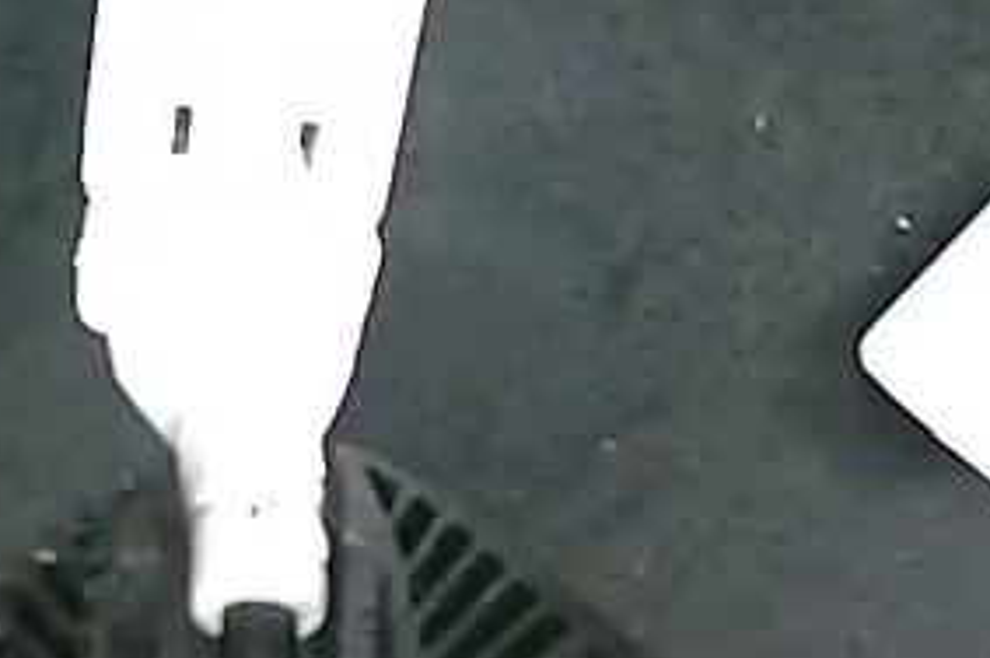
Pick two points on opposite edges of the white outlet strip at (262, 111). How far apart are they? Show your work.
Actual size ≈ 2.9 cm
Endpoints: (89, 89), (401, 130)
Size in pixels = √((401 − 89)² + (130 − 89)²) = 315 px
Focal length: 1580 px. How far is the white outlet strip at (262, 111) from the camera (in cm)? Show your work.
Depth = focal length × actual size / size in pixels = 1580 × 2.9 / 315 = 14.5 cm
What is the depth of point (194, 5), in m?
0.141
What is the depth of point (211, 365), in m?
0.134
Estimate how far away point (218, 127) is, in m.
0.143
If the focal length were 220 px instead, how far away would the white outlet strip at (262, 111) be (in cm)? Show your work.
Depth = focal length × actual size / size in pixels = 220 × 2.9 / 315 = 2.0 cm
